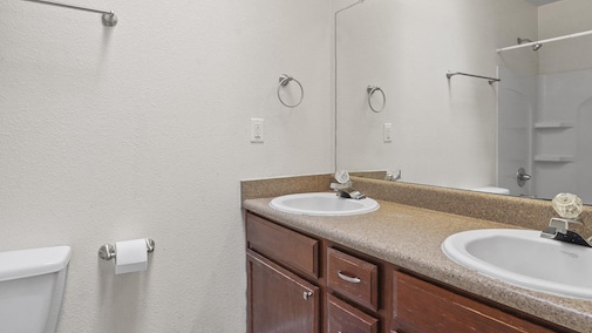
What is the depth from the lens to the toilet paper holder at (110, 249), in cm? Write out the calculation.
Edge pixels: (98, 253), (154, 246)
Real span across the line of sight ≈ 22.5 cm
Span in pixels = √((154 − 98)² + (253 − 246)²) = 56 px
Focal length ≈ 350 px
Depth = focal length × real span / span in pixels = 350 × 22.5 / 56 = 140.6 cm
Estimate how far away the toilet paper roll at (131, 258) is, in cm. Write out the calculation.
Edge pixels: (131, 239), (131, 272)
Real span across the line of sight ≈ 12.9 cm
Span in pixels = 272 − 239 = 33 px
Depth = focal length × real span / span in pixels = 350 × 12.9 / 33 = 136.8 cm
